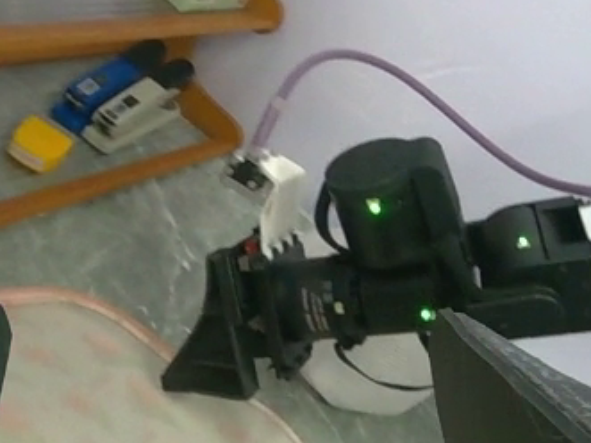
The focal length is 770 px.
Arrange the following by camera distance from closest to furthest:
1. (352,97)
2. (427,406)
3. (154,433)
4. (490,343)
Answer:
(490,343), (154,433), (427,406), (352,97)

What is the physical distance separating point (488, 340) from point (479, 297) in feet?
1.112

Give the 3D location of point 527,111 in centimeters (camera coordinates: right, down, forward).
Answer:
(22.7, -10.8, 77.8)

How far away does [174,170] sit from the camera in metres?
0.764

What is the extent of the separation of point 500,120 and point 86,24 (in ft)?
1.408

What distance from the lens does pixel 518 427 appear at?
102 millimetres

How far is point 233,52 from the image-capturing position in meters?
0.854

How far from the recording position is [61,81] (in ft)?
2.465

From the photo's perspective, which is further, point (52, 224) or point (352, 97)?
point (352, 97)

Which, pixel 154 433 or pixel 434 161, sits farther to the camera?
pixel 154 433

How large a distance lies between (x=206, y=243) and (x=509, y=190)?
1.068 feet

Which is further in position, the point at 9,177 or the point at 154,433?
the point at 9,177

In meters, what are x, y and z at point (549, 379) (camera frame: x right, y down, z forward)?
(0.034, 0.022, 0.107)

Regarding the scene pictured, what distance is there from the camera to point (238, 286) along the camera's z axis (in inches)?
19.76

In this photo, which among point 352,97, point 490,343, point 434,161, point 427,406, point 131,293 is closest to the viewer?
point 490,343

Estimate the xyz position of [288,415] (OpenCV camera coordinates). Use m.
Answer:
(-0.007, 0.156, 0.619)

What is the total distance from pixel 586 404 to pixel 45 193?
571mm

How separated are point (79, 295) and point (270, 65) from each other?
376 millimetres

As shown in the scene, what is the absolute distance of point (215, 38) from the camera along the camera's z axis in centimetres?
85.4

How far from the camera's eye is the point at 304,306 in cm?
50.2

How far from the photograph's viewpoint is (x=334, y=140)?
2.814 ft

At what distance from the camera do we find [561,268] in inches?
17.55

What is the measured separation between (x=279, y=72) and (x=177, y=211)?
21.8cm
